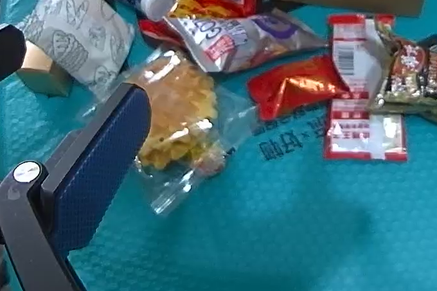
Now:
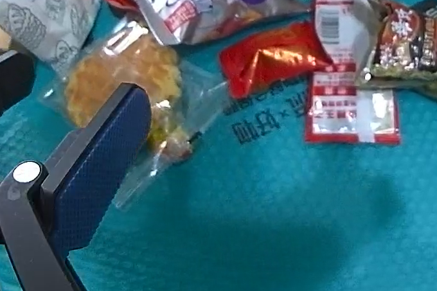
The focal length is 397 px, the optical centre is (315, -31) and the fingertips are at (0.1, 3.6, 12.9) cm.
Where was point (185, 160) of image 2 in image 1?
[218, 173]
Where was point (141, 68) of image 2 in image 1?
[180, 92]
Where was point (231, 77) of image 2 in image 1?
[259, 101]
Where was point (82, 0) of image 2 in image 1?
[119, 30]
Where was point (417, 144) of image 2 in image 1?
[420, 160]
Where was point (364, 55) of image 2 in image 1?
[376, 84]
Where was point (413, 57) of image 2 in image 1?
[419, 86]
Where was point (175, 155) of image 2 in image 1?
[210, 169]
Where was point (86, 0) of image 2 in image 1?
[123, 29]
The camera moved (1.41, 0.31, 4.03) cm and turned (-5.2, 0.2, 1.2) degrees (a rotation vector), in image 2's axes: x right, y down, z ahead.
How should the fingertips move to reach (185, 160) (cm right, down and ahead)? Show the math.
In image 1: (218, 173)
Lens distortion: too large to triangulate
Depth ≈ 21.9 cm
Right of the camera ≈ -8.2 cm
Down from the camera ≈ 11.9 cm
From the fingertips = (right, down, depth) - fingertips = (-8.2, 11.9, 21.9) - (0.1, 3.6, 12.9) = (-8.3, 8.3, 9.0) cm
Between the fingers? no
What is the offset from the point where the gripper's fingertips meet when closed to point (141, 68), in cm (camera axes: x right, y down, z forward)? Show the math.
In image 1: (180, 92)
Lens distortion: too large to triangulate
Depth ≈ 22.2 cm
Right of the camera ≈ -10.7 cm
Down from the camera ≈ 6.1 cm
From the fingertips = (right, down, depth) - fingertips = (-10.7, 6.1, 22.2) - (0.1, 3.6, 12.9) = (-10.8, 2.5, 9.3) cm
Between the fingers? no
